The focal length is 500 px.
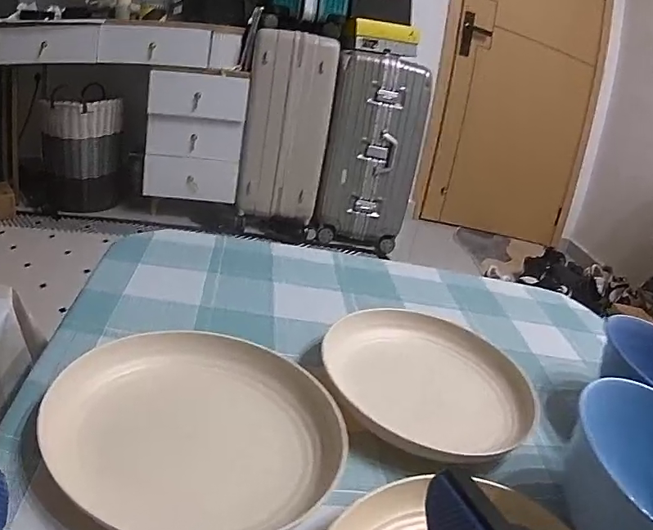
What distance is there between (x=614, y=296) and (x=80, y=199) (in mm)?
2548

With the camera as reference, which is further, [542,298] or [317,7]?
[317,7]

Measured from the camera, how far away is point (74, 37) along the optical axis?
164.5 cm

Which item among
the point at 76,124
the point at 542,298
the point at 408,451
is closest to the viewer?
the point at 408,451

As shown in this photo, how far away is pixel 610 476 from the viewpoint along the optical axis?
0.279m

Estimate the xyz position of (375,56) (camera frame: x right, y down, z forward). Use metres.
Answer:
(0.228, -0.839, 1.917)

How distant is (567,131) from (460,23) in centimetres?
91.5

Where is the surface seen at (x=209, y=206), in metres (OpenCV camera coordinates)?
(-0.509, -0.264, 2.175)

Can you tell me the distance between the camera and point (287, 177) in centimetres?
209.1

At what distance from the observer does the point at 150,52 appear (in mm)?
1731

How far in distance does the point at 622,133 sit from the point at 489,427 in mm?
2913

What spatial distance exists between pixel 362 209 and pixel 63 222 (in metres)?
1.283

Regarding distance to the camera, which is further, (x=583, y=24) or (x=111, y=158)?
(x=583, y=24)

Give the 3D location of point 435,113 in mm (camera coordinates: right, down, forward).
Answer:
(618, -822, 2618)

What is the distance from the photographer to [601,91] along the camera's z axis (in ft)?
8.778

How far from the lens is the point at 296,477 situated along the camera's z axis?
1.133 ft

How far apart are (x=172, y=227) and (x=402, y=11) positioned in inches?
54.57

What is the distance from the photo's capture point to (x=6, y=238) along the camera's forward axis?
168.4cm

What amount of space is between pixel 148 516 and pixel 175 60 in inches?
72.48

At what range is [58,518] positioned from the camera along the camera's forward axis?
261 millimetres

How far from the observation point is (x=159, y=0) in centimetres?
183.8

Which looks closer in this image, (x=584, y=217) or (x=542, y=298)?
(x=542, y=298)

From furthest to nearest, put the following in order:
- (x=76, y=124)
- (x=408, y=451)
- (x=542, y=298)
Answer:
(x=76, y=124)
(x=542, y=298)
(x=408, y=451)
